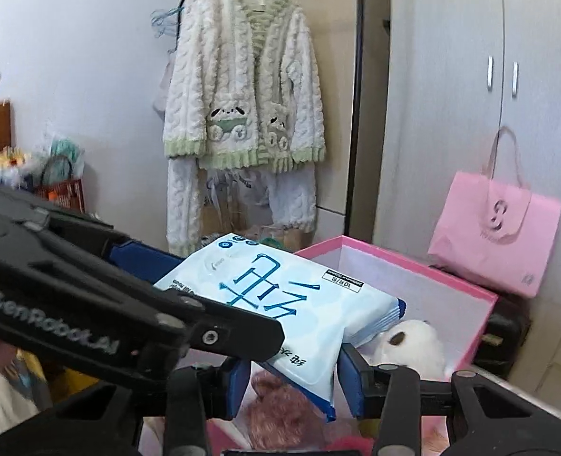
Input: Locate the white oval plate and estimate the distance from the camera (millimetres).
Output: Can't see any white oval plate.
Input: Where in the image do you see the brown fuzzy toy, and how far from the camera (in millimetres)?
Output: column 282, row 414, 248 mm
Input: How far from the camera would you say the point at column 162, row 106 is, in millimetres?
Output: 1474
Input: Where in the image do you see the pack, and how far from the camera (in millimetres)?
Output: column 282, row 300, 159 mm
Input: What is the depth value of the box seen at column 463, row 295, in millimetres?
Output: 331
